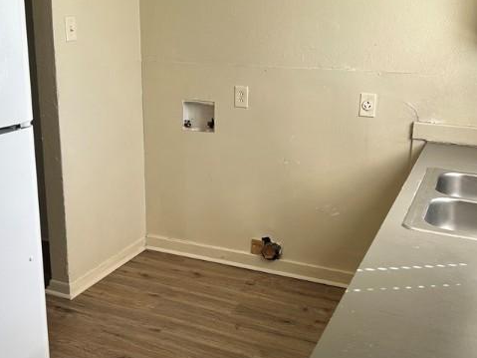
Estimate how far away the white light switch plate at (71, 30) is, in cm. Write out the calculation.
Edges: (70, 16), (71, 41)
Physical size ≈ 12.2 cm
Size in pixels = sqrt((71 - 70)^2 + (41 - 16)^2) = 25 px
Focal length ≈ 540 px
Distance from the camera = focal length * physical size / size in pixels = 540 * 12.2 / 25 = 263.5 cm
